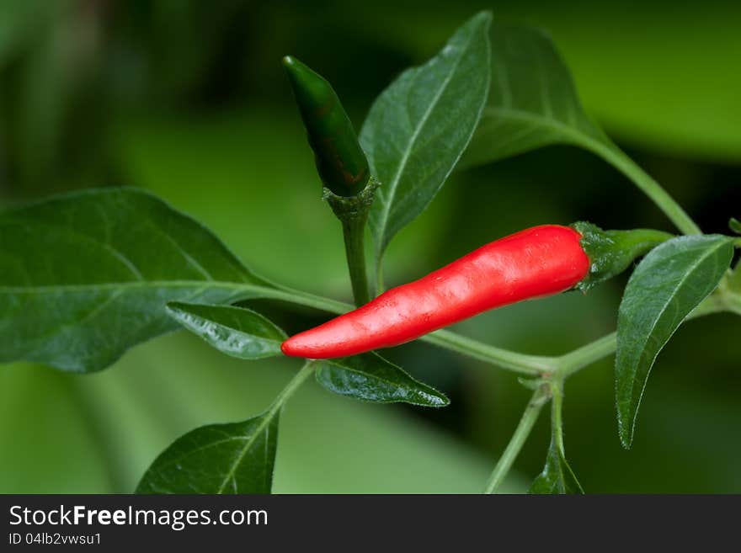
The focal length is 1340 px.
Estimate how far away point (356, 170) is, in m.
0.182
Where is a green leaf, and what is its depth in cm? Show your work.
Location: (425, 128)
Edge pixels: (376, 257), (482, 12)
Apparent size = sqrt((482 - 376)^2 + (257 - 12)^2) = 267 px
Physical size ≈ 4.4 cm
Distance = focal length * physical size / apparent size = 1340 * 4.4 / 267 = 22.1 cm
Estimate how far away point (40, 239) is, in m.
0.229
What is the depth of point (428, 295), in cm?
19.0
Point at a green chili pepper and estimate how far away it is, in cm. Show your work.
Location: (328, 131)
Edge pixels: (290, 55), (357, 194)
Apparent size = sqrt((357 - 290)^2 + (194 - 55)^2) = 154 px
Physical size ≈ 2.0 cm
Distance = focal length * physical size / apparent size = 1340 * 2.0 / 154 = 17.4 cm
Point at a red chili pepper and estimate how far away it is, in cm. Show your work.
Location: (453, 293)
Edge pixels: (286, 353), (582, 247)
Apparent size = sqrt((582 - 286)^2 + (353 - 247)^2) = 314 px
Physical size ≈ 4.5 cm
Distance = focal length * physical size / apparent size = 1340 * 4.5 / 314 = 19.2 cm
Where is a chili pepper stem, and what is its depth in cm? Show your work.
Location: (354, 234)
Edge pixels: (351, 197), (361, 305)
Apparent size = sqrt((361 - 351)^2 + (305 - 197)^2) = 108 px
Physical size ≈ 1.5 cm
Distance = focal length * physical size / apparent size = 1340 * 1.5 / 108 = 18.6 cm
